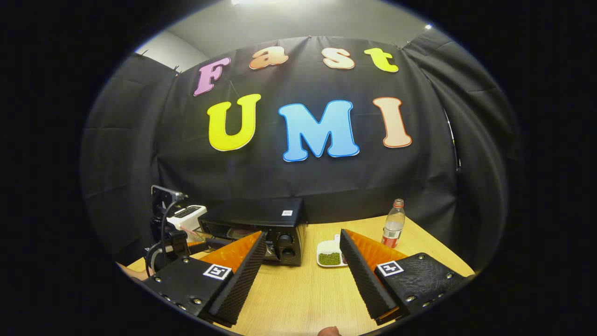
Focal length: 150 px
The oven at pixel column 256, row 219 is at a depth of 39 cm.
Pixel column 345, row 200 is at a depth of 64 cm.
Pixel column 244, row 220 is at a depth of 39 cm.
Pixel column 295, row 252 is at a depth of 37 cm.
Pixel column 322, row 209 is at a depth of 66 cm.
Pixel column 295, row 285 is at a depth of 28 cm.
